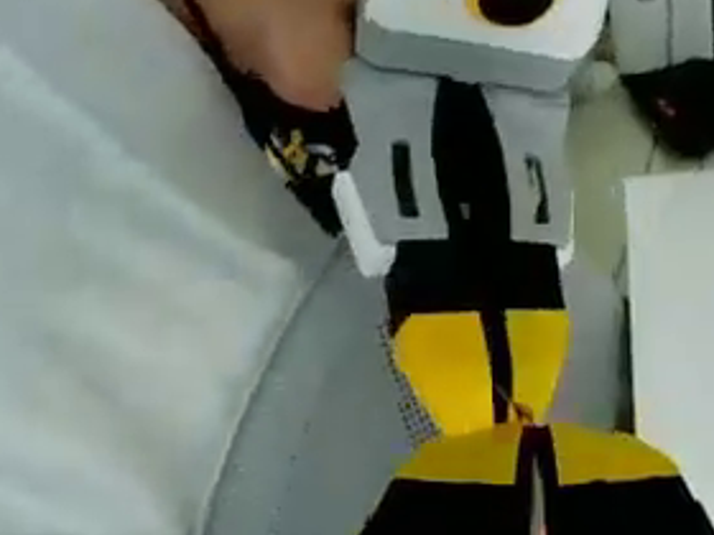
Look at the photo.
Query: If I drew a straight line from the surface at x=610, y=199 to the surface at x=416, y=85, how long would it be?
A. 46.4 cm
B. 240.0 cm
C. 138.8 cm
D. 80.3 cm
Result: C.
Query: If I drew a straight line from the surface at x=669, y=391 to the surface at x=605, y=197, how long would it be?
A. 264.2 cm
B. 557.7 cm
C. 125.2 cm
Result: C.
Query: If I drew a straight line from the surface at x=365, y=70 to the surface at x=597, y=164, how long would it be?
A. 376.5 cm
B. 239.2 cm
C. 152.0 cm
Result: C.
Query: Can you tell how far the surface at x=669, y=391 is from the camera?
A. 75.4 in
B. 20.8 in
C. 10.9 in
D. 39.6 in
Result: C.
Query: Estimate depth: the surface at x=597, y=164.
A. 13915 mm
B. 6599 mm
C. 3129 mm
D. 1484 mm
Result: D.
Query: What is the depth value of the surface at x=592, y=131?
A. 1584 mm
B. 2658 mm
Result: A.
